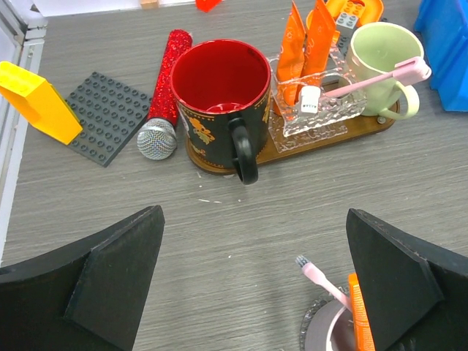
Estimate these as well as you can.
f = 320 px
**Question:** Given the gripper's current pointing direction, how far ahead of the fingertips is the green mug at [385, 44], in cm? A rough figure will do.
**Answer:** 32 cm

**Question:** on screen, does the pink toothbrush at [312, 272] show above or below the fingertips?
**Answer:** Below

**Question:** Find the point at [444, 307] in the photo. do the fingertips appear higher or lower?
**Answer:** Higher

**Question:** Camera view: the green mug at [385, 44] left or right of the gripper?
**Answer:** Right

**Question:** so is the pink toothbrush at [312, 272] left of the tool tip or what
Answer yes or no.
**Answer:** No

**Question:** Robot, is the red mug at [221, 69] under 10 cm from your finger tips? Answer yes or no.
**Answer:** No

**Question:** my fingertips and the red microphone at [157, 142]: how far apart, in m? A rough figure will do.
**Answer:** 0.29 m

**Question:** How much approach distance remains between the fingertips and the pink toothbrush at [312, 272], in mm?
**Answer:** 11 mm

